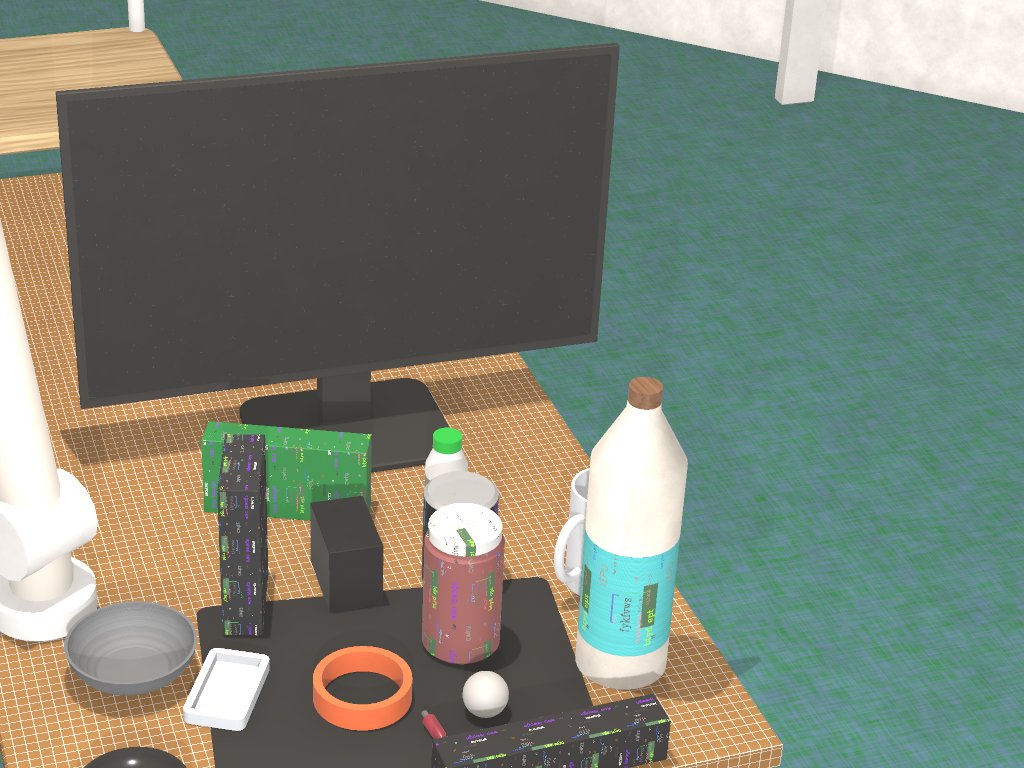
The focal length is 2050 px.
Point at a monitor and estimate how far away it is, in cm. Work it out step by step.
Position in the image: (336, 231)
Edges: (71, 294), (603, 248)
Apparent span = sqrt((603 - 71)**2 + (294 - 248)**2) = 534 px
True span ~ 58.1 cm
Depth = focal length * true span / apparent span = 2050 * 58.1 / 534 = 223.0 cm
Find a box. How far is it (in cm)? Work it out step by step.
Position in the image: (295, 466)
Edges: (282, 517), (289, 428)
Apparent span = sqrt((289 - 282)**2 + (517 - 428)**2) = 89 px
True span ~ 9.7 cm
Depth = focal length * true span / apparent span = 2050 * 9.7 / 89 = 223.4 cm
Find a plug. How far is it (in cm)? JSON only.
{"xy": [433, 725], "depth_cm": 186.5}
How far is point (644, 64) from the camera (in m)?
4.825
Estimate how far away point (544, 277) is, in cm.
226.5
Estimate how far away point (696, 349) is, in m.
3.706
